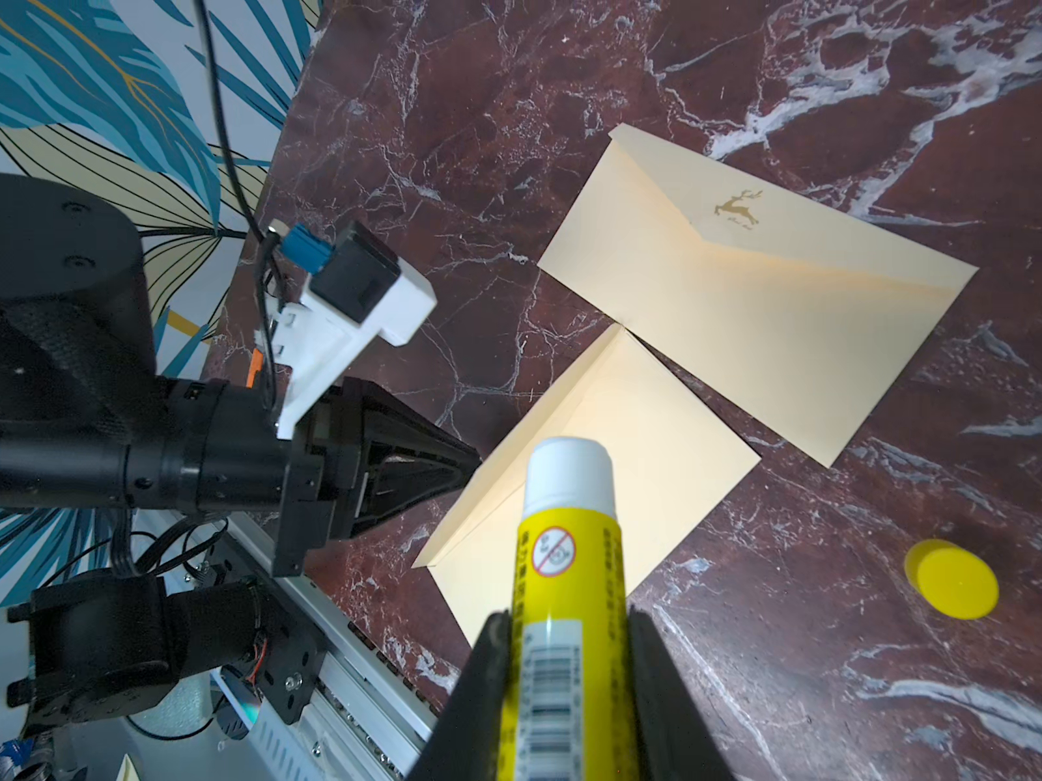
Q1. Which of the yellow cap at 951,576 or the glue stick at 569,714 could the wrist camera touch with a longer straight move?
A1. The yellow cap

Q2. With y pointing up, when moving the mouse from the yellow cap at 951,576 to the envelope at 786,299, is the vertical offset negative or positive?
A2. Positive

Q3. If a card slides sideways across the lens and the yellow cap at 951,576 is still visible after the blue connector at 304,248 is hidden, which side did the card come from, right or left?
A3. Left

Q4. After mirroring the image horizontally, which of the two has the smaller x coordinate, the blue connector at 304,248 or the glue stick at 569,714?
A4. The glue stick

Q5. If the yellow cap at 951,576 were packed so it is in the same image column as the envelope at 786,299, would that mean pushing it left?
A5. Yes

Q6. Sweeping upward from the bottom border of the picture, would the glue stick at 569,714 be reached after the envelope at 786,299?
A6. No

